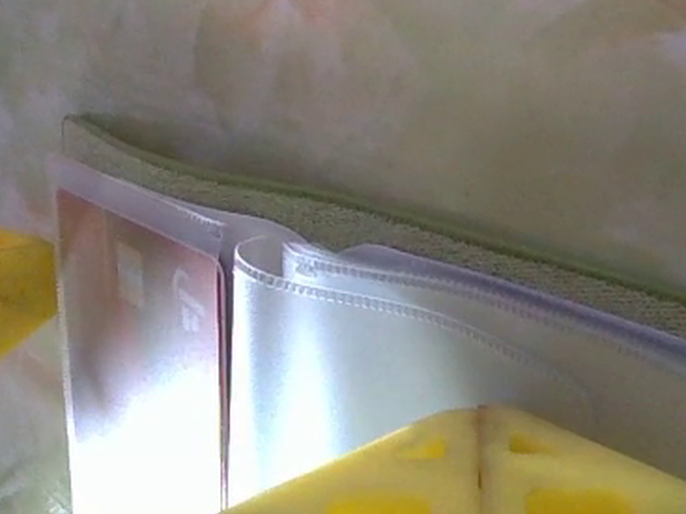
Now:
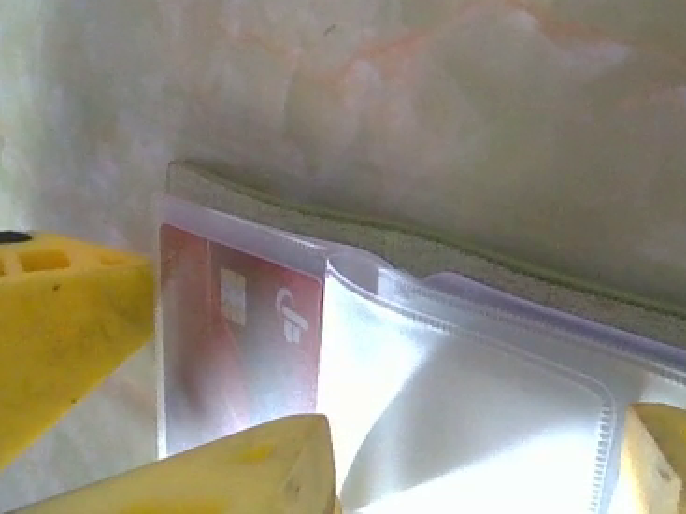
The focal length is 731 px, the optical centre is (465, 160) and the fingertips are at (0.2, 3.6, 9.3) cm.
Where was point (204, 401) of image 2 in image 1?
[106, 388]
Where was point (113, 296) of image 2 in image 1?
out of view
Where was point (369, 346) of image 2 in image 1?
[272, 333]
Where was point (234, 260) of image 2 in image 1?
[130, 234]
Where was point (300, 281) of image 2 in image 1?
[196, 261]
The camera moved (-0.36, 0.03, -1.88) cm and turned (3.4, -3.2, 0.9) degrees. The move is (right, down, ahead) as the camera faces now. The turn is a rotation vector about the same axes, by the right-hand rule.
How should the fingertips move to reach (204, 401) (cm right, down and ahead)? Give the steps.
Match in image 1: (106, 388)
Lens distortion: small
Without the rotation = (106, 388) rotated by (-3.4, 3.2, -0.9) degrees = (153, 435)
Parallax in x = 153 - 204 = -51 px
Pixels from centre = 153 - 465 = -312 px
Depth = (focal length · move right - pixels from centre · move ahead) / parallax = (731 · (-0.36) - (-312) · (-1.88)) / (-51) = (-263.16 - 586.56) / (-51) = -849.72 / (-51) = 16.7 cm
Right of the camera = (x - centre x) · depth / focal length = (204 - 465) · 16.7 / 731 = -6.0 cm
Down from the camera = (y - centre y) · depth / focal length = (401 - 160) · 16.7 / 731 = 5.5 cm
From the fingertips = (right, down, depth) - fingertips = (-6.0, 5.5, 16.7) - (0.2, 3.6, 9.3) = (-6.2, 1.9, 7.4) cm
Between the fingers? no
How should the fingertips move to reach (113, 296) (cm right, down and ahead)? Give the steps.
Match in image 1: out of view, so can't triangulate
Depth ≈ 17.1 cm
Right of the camera = (x - centre x) · depth / focal length = (113 - 465) · 17.1 / 731 = -8.2 cm
Down from the camera = (y - centre y) · depth / focal length = (296 - 160) · 17.1 / 731 = 3.2 cm
From the fingertips = (right, down, depth) - fingertips = (-8.2, 3.2, 17.1) - (0.2, 3.6, 9.3) = (-8.4, -0.4, 7.8) cm
Between the fingers? no
